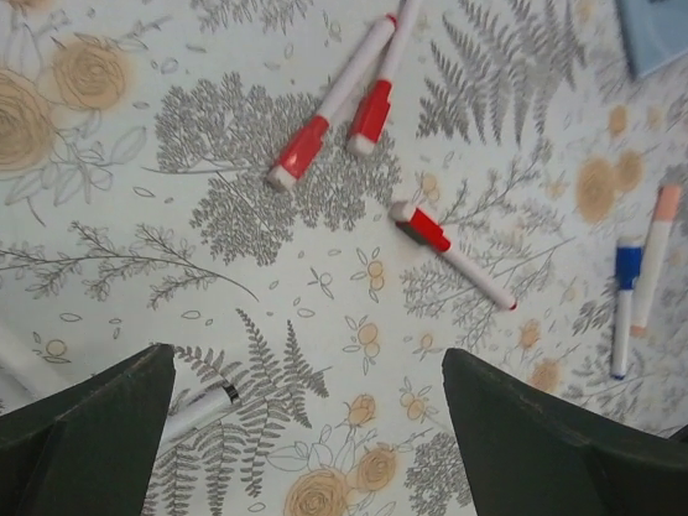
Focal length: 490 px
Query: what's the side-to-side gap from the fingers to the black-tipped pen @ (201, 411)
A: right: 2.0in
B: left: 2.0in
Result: B
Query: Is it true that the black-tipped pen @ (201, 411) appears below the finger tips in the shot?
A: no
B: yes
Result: B
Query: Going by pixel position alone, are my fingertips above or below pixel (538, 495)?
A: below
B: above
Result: B
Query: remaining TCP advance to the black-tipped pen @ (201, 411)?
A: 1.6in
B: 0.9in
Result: B
